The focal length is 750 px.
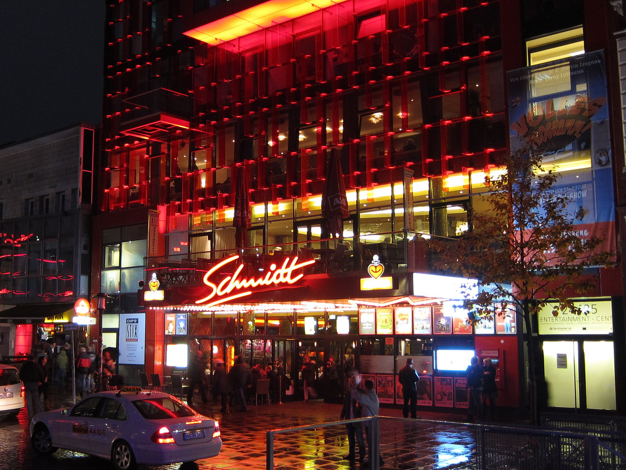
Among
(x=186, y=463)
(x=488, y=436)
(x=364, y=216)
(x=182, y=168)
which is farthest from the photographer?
(x=182, y=168)

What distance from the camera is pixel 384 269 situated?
71.5 ft

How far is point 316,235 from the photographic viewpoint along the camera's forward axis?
3020 cm

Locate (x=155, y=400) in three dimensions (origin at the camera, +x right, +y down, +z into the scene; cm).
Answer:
(-306, 322, 1449)

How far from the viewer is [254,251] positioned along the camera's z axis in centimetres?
3083

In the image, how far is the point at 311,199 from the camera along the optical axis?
30.4 m

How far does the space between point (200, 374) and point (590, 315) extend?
1288 centimetres

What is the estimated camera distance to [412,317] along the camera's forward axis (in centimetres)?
2649

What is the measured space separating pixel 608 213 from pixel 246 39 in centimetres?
1810

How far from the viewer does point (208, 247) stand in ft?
111

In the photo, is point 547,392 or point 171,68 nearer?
point 547,392

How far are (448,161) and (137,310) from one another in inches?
679

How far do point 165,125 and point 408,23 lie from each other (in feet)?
39.4

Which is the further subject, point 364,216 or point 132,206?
point 132,206

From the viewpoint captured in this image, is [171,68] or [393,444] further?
[171,68]

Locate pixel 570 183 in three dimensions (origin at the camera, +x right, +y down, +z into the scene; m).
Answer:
(7.53, -1.51, 22.86)

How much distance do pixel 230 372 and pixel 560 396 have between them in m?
10.2

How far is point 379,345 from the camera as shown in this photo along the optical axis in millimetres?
27121

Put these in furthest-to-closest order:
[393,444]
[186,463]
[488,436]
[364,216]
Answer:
[364,216]
[393,444]
[186,463]
[488,436]

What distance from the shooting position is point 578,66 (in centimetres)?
2292

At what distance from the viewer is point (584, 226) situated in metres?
22.3

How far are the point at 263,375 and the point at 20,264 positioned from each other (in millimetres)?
19465

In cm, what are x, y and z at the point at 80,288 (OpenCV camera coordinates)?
(-1198, 273, 3803)
